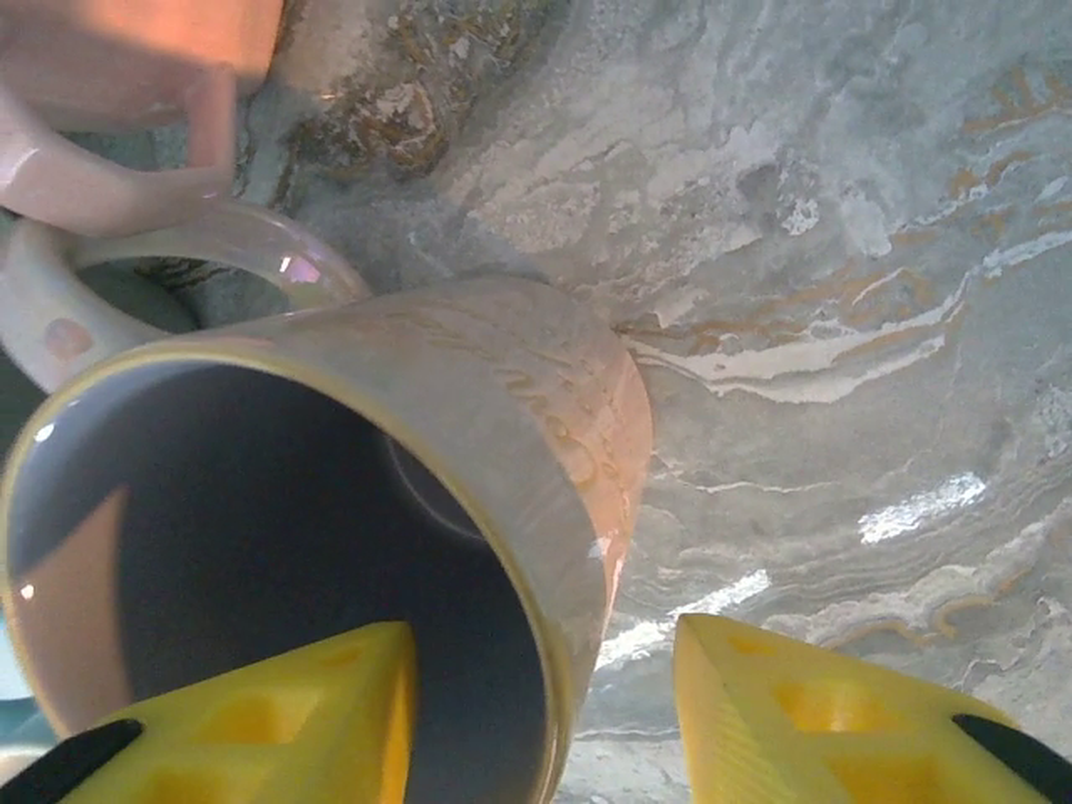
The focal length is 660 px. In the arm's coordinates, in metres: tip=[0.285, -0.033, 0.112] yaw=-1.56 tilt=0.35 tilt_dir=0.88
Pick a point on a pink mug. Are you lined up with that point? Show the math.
Pink mug: at (118, 67)
Spot straight below the gripper: (545, 650)
Gap right in the picture ≈ -0.097 m
Gap up in the picture ≈ 0.095 m
Picture right, in the arm's axes = (cos(yaw), sin(yaw)) = (cos(-1.56), sin(-1.56)) = (0.011, -1.000)
Picture up, in the arm's axes = (-sin(yaw), cos(yaw)) = (1.000, 0.011)
Move = gap right × picture right + gap up × picture up = -0.097 × (0.011, -1.000) + 0.095 × (1.000, 0.011) = (0.094, 0.098) m
New position = tip + move = (0.285, -0.033) + (0.094, 0.098) = (0.379, 0.065) m
Distance to move = √(0.094² + 0.098²) = 0.136 m
Lined up (within 0.02 m)? 0.136 ≥ 0.02, so no
